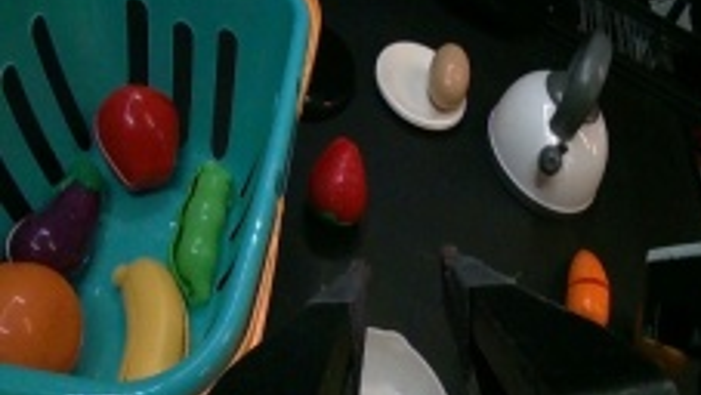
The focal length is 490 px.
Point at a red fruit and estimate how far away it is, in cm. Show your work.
Location: (341, 180)
Edges: (310, 180), (365, 180)
Span in the image = 365 - 310 = 55 px
Physical span ~ 4.4 cm
Distance from the camera = focal length * physical span / span in the image = 490 * 4.4 / 55 = 39.2 cm
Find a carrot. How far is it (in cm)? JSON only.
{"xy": [588, 288], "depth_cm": 41.8}
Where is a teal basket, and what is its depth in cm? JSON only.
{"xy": [267, 50], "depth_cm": 34.0}
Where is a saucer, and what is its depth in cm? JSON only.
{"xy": [406, 81], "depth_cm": 52.7}
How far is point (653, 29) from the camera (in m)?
0.772
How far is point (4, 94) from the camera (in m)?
0.286
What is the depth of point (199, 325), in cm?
31.5
